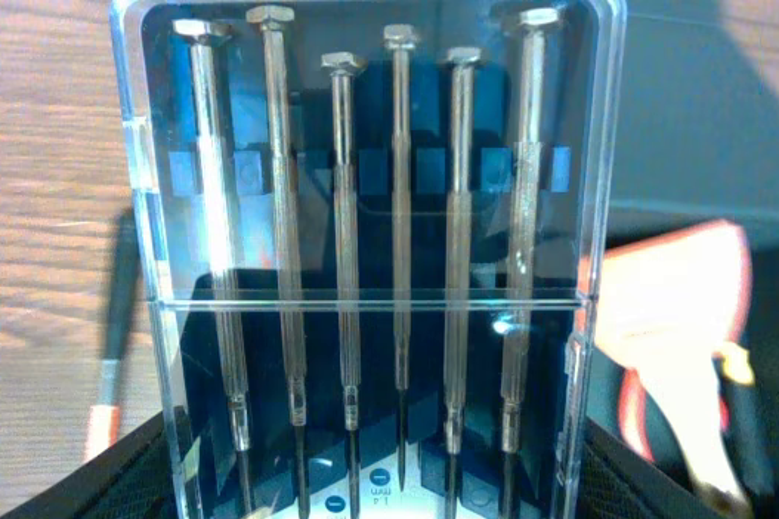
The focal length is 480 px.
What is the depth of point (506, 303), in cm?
8.2
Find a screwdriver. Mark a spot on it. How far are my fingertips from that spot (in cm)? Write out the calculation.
Where the fingertips would meet: pixel (378, 437), depth ≈ 9.5 cm
Screwdriver: pixel (463, 58), depth ≈ 7.6 cm
Forward = object depth − fingertip depth = 7.6 − 9.5 = -1.9 cm
Right of the fingertips ≈ 1.4 cm
Down from the fingertips ≈ -6.7 cm
Distance = √(forward² + right² + down²) = √((-1.9)² + 1.4² + (-6.7)²) = 7.1 cm
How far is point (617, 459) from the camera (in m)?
0.07
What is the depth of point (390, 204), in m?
0.08
